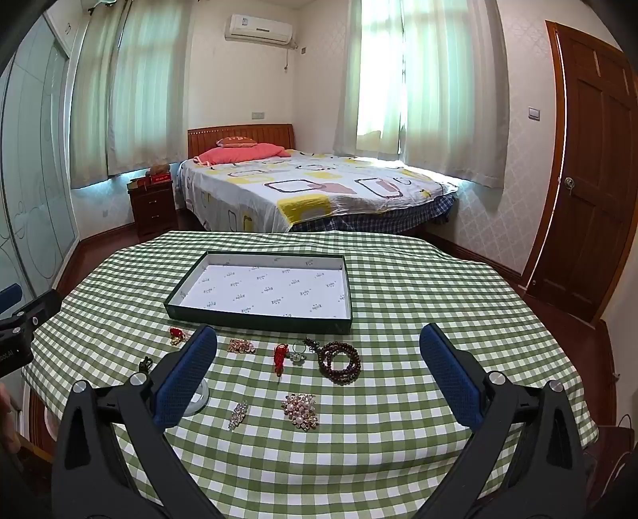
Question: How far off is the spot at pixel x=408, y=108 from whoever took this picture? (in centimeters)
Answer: 160.7cm from the camera.

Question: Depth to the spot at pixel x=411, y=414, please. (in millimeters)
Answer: The spot at pixel x=411, y=414 sits about 253mm away.

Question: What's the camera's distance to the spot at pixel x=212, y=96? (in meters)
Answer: The camera is 2.163m from the spot at pixel x=212, y=96.

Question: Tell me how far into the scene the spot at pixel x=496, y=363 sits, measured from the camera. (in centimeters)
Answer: It's 30.9cm away.

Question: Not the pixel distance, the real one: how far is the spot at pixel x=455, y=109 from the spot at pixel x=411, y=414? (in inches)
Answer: About 72.8in apart.

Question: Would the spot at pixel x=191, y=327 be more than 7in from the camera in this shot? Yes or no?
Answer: Yes

